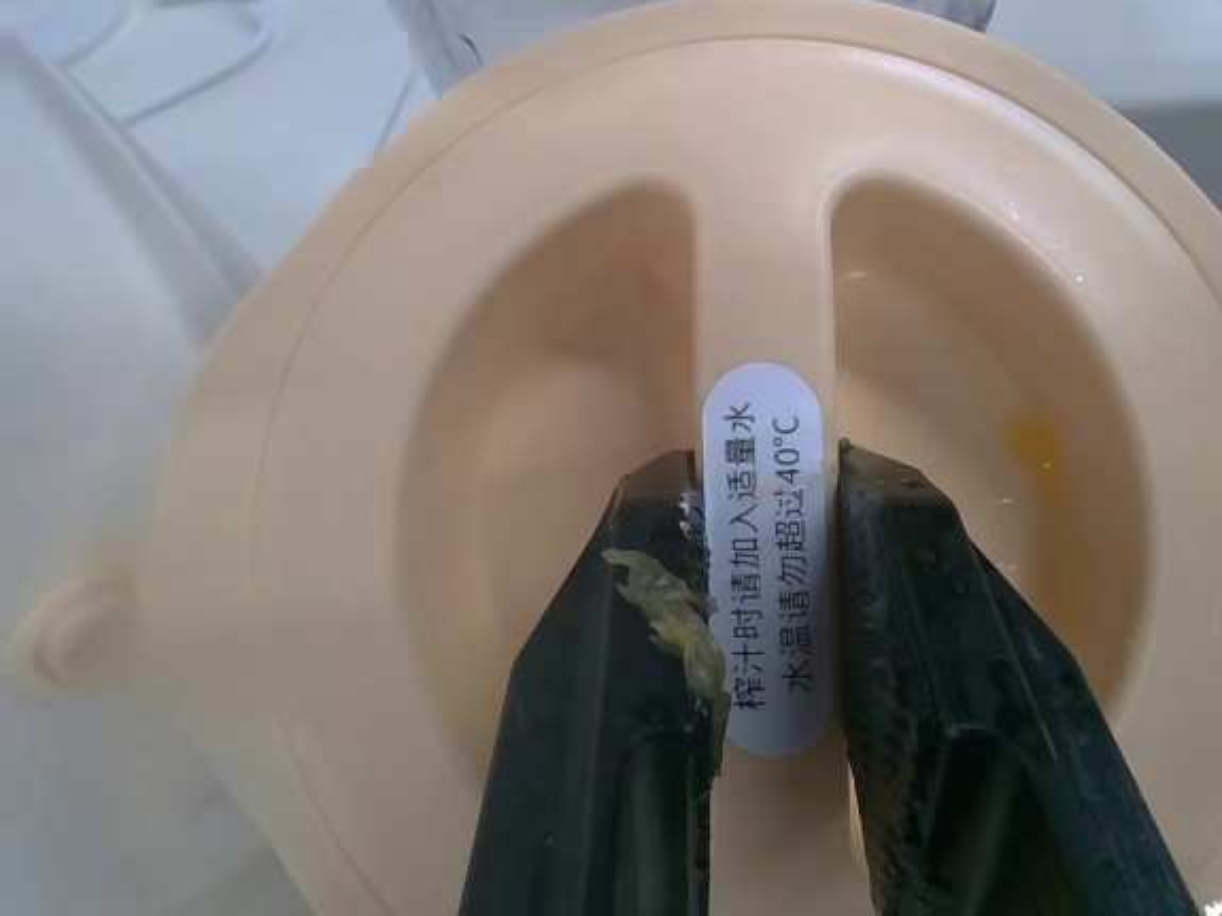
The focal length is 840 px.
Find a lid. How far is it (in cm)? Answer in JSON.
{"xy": [853, 194], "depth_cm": 10.5}
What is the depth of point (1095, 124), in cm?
11.0
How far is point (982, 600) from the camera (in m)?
0.07
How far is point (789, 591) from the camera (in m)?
0.09
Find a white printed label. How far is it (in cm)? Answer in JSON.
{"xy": [761, 415], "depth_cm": 9.0}
